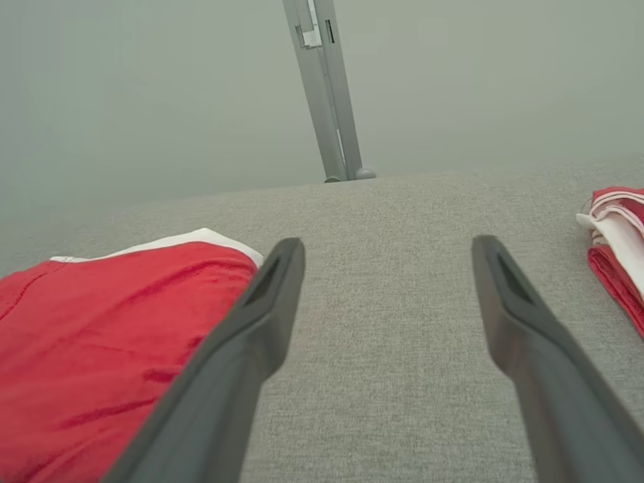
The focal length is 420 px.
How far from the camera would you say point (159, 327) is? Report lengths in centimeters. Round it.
Maybe 24 centimeters.
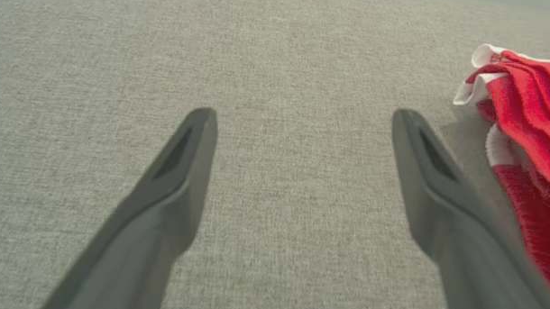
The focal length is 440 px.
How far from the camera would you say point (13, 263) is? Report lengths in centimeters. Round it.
Maybe 15 centimeters.
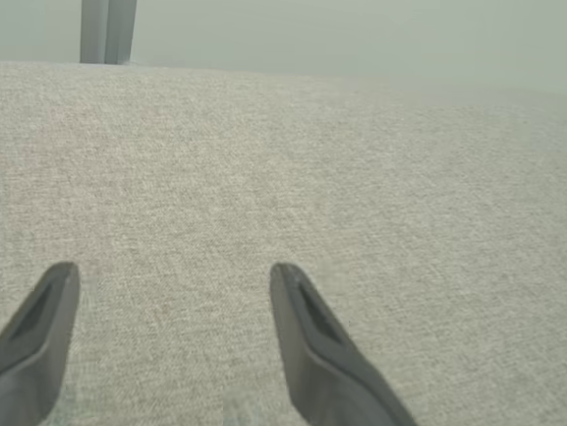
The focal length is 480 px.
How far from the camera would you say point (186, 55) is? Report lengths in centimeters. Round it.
Maybe 62 centimeters.
